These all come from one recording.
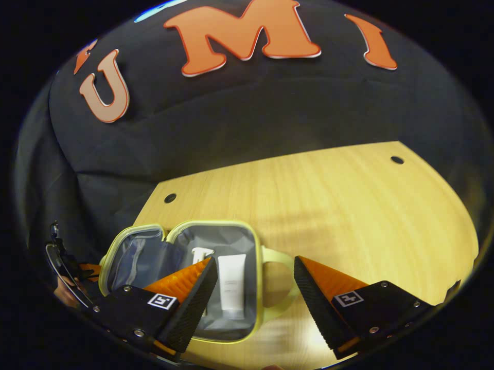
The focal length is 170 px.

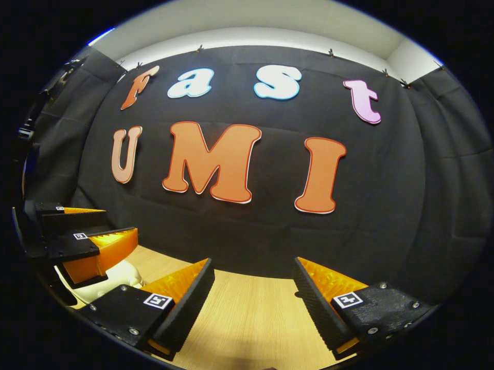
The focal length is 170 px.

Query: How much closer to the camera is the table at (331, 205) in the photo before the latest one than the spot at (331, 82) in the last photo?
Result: 14.0 cm
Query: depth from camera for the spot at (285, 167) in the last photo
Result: about 55.1 cm
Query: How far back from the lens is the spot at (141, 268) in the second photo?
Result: about 48.6 cm
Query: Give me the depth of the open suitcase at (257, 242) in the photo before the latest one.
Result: about 28.4 cm
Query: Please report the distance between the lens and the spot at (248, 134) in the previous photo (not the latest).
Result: about 47.8 cm
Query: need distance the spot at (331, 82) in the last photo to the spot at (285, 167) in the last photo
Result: about 50.6 cm
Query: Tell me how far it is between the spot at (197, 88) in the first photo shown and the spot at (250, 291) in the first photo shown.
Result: about 53.7 cm
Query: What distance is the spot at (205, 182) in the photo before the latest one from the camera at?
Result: about 57.7 cm
